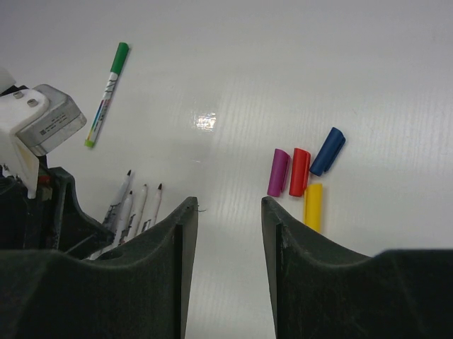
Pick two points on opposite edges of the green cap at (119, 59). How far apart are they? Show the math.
Real size ≈ 4.1 cm
Opposite edges: (115, 72), (125, 43)
Apparent size = √((125 - 115)² + (72 - 43)²) = 31 px
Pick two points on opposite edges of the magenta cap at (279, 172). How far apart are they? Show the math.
Real size ≈ 1.5 cm
Opposite edges: (271, 171), (288, 174)
Apparent size = √((288 - 271)² + (174 - 171)²) = 17 px
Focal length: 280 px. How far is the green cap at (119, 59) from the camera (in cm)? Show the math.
Depth = focal length · real size / apparent size = 280 · 4.1 / 31 = 37.0 cm
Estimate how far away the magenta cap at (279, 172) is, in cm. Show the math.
Depth = focal length · real size / apparent size = 280 · 1.5 / 17 = 24.7 cm
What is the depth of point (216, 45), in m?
0.308
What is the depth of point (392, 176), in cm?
21.3
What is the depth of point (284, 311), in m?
0.084
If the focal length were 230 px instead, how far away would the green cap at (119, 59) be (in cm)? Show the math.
Depth = focal length · real size / apparent size = 230 · 4.1 / 31 = 30.4 cm
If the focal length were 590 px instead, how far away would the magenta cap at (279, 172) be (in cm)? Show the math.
Depth = focal length · real size / apparent size = 590 · 1.5 / 17 = 52.1 cm
